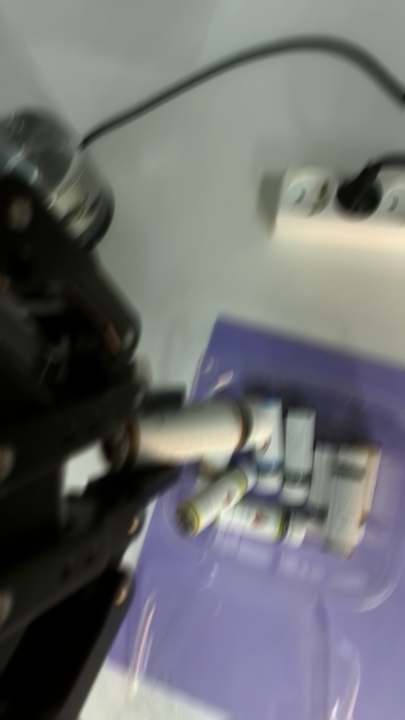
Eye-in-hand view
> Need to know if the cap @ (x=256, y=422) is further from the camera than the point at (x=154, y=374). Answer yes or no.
No.
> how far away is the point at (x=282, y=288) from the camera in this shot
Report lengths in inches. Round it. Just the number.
16
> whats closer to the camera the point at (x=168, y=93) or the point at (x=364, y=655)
point at (x=364, y=655)
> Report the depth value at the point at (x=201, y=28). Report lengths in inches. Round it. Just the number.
18
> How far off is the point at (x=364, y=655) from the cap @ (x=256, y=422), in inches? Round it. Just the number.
11
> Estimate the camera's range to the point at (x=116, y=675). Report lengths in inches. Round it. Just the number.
14
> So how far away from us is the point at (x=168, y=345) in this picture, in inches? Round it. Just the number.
16
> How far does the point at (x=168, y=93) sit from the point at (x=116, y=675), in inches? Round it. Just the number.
23
